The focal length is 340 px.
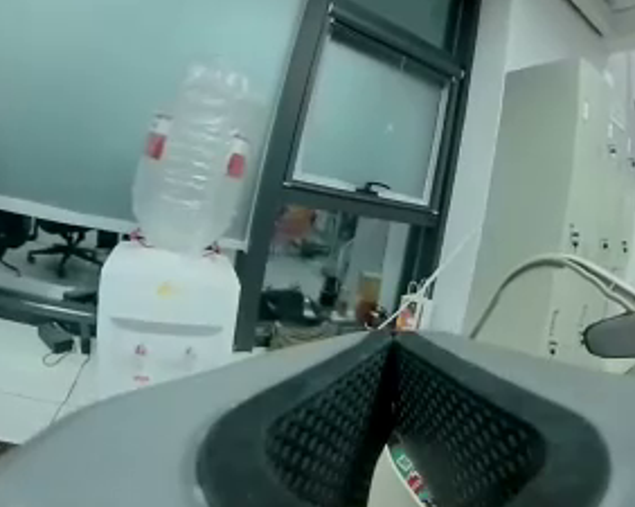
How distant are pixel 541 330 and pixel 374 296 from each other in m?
0.972

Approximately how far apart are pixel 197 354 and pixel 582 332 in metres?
1.555

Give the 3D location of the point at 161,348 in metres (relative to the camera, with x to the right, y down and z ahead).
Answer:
(-0.352, 0.220, 0.778)

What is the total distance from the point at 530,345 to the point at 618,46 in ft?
8.187

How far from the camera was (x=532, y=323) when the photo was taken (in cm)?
122.1

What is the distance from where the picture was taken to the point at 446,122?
1.643m

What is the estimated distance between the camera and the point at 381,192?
63.19 inches

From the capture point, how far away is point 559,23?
146.6 centimetres

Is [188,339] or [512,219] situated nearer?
[188,339]

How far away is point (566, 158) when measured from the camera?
3.538ft

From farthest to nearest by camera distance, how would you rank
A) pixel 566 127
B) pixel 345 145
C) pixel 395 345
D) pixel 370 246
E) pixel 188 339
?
pixel 370 246
pixel 345 145
pixel 566 127
pixel 188 339
pixel 395 345

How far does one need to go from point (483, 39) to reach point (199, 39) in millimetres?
1485

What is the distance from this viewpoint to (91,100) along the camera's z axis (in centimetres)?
109.1

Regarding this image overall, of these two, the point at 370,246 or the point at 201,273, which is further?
the point at 370,246

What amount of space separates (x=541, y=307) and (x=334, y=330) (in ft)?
2.826

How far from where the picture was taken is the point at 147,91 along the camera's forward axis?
1.154 m

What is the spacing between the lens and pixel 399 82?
1.531m

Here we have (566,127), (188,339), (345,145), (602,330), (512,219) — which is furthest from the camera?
(345,145)

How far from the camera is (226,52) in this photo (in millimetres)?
1211

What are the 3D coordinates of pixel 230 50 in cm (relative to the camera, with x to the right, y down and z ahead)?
(-38.2, -78.8, 121.5)

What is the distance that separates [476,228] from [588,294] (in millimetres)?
620

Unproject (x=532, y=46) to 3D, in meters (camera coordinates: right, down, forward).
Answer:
(1.181, -1.123, 1.395)

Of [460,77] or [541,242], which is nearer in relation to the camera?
[541,242]
